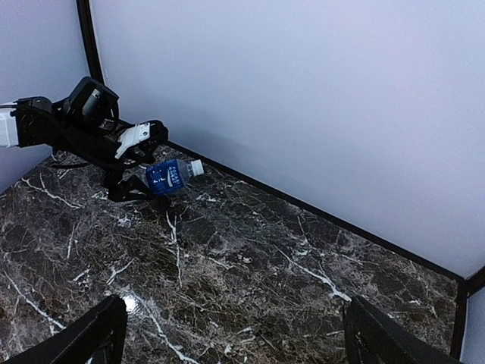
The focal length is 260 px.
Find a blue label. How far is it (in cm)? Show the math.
Position in the image: (164, 180)
Edges: (159, 164), (168, 193)
Span in pixels = √((168 − 159)² + (193 − 164)²) = 30 px
True span ≈ 5.6 cm
Depth = focal length × true span ÷ span in pixels = 260 × 5.6 ÷ 30 = 48.5 cm
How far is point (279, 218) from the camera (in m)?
0.524
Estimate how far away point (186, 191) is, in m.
0.566
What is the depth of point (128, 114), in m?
0.764
